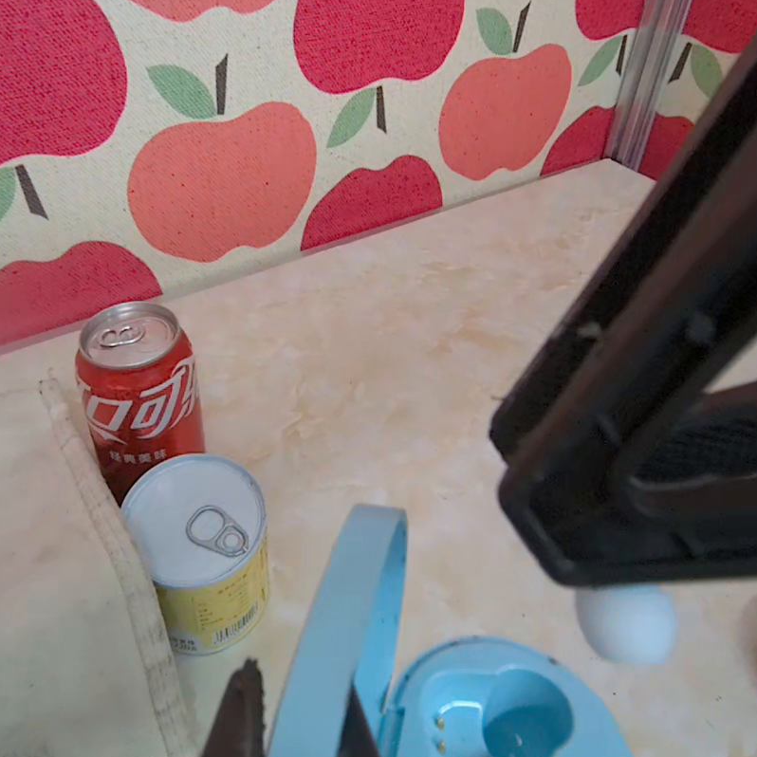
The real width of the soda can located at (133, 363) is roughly 5.9 cm.
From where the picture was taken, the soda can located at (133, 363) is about 32.9 cm away.
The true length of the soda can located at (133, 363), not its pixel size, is 8.6 cm.
